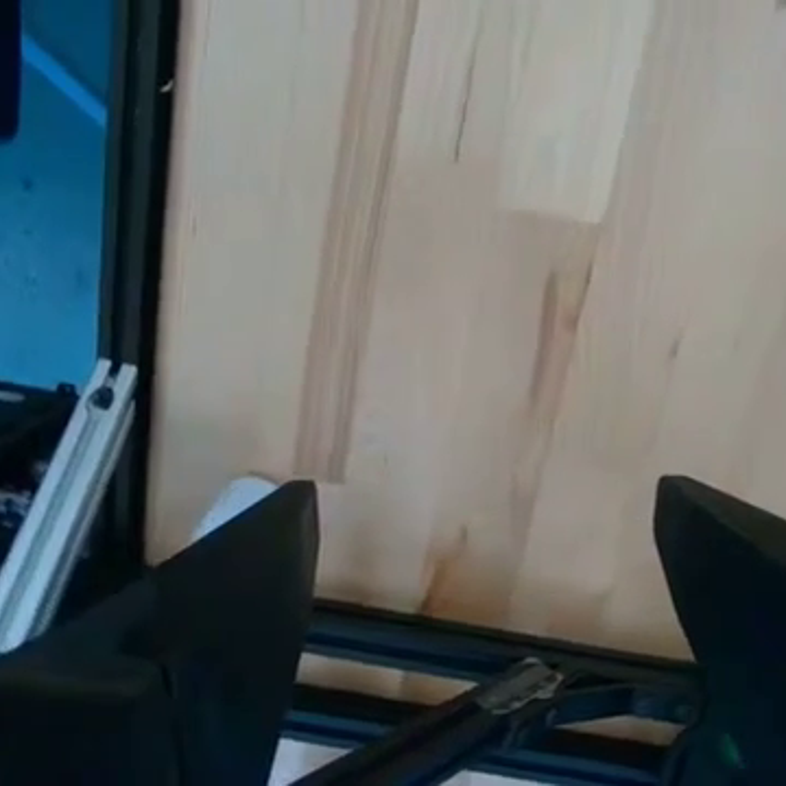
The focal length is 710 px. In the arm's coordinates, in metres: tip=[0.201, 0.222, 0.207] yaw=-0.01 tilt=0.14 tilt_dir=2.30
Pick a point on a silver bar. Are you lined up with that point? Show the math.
Silver bar: pixel (27, 590)
Where the gripper would land: (504, 306)
Offset right in the image ≈ -0.212 m
Offset up in the image ≈ -0.125 m
Image right, in the arm's axes = (cos(yaw), sin(yaw)) = (cos(-0.01), sin(-0.01)) = (1.000, -0.010)
Image up, in the arm's axes = (-sin(yaw), cos(yaw)) = (0.010, 1.000)
Move = offset right × image right + offset up × image up = -0.212 × (1.000, -0.010) + (-0.125) × (0.010, 1.000) = (-0.213, -0.123) m
Target = tip + move = (0.201, 0.222) + (-0.213, -0.123) = (-0.012, 0.099) m
Length of the move = √((-0.213)² + (-0.123)²) = 0.246 m
Lined up (within 0.02 m)? 0.246 ≥ 0.02, so no
